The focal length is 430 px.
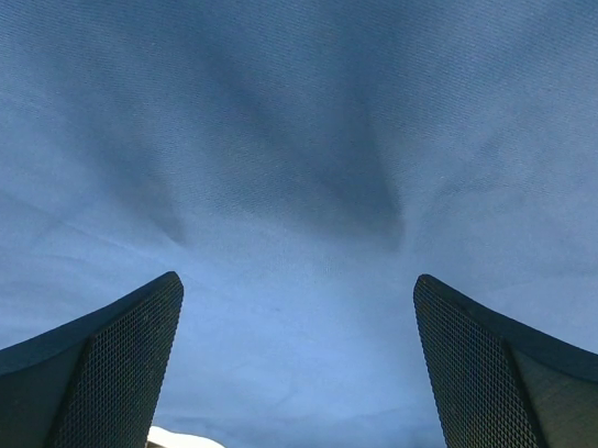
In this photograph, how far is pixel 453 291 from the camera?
0.123m

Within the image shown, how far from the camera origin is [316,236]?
154mm

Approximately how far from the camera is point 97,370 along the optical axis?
0.088 meters

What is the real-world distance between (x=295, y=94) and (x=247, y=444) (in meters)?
0.310

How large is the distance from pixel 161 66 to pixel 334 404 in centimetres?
25.0

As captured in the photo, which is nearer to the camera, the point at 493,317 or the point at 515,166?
the point at 493,317

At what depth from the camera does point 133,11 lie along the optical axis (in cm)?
9.5

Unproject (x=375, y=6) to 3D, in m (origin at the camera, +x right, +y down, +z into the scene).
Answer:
(0.017, -0.047, 0.092)

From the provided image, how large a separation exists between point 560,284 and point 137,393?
0.161m

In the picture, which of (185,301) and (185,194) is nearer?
(185,194)

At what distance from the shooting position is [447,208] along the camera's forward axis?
0.140 metres

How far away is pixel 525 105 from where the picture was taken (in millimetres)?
110

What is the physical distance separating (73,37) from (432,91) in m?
0.088

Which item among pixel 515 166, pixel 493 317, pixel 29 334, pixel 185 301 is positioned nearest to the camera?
pixel 493 317

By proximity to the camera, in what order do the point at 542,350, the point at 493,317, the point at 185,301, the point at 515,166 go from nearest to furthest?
the point at 542,350
the point at 493,317
the point at 515,166
the point at 185,301

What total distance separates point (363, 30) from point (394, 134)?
0.031m

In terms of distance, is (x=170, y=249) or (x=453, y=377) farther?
(x=170, y=249)

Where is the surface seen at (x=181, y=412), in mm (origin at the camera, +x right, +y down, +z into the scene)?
(-83, 134, 304)

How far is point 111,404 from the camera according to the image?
9.5cm

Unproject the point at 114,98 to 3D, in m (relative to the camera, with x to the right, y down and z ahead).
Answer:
(-0.049, -0.033, 0.112)

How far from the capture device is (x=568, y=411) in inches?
2.53

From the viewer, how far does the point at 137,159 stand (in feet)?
0.422

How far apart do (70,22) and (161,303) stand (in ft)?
0.253
